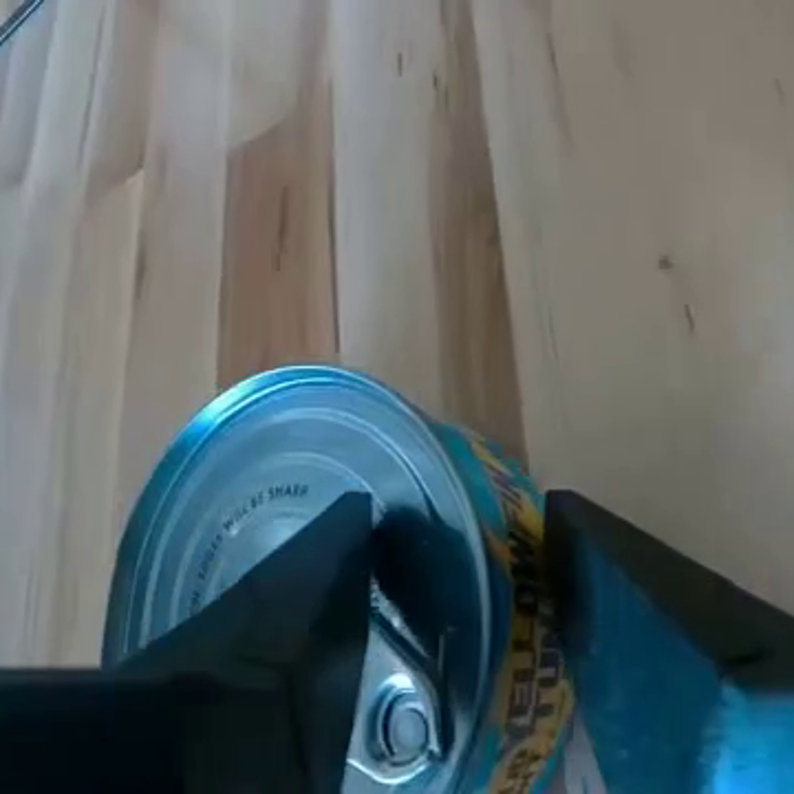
### sideways + vertical offset from gripper axis to the tin at column 261, row 481
Measure in millimeters. Roughly is fine.
Left by 34 mm, then up by 0 mm

